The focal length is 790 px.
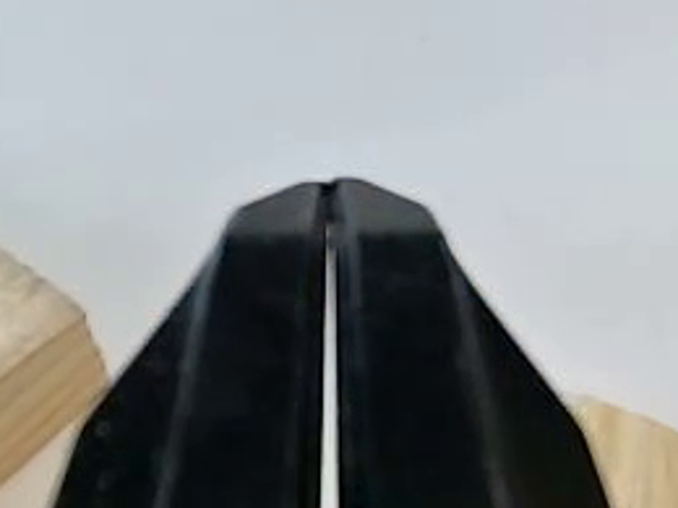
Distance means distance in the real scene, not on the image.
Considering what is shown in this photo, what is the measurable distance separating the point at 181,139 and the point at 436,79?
8.7 cm

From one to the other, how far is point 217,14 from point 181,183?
94 mm

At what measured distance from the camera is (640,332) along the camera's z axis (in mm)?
186

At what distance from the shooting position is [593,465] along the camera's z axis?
0.065 metres

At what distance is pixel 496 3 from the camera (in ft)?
0.956

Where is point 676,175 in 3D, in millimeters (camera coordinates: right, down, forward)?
(95, -23, 227)

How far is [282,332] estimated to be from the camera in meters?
0.072

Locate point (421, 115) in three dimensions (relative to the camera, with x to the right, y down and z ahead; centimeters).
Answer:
(2.5, -4.2, 24.0)

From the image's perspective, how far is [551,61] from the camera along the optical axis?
0.872 ft

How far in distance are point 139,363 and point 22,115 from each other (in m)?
0.180

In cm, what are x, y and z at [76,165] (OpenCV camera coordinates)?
(-7.1, -2.4, 21.1)

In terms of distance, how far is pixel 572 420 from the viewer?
68 mm

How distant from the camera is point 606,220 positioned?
21.2 cm

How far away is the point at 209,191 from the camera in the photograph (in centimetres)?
20.8

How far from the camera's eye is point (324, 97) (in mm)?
243
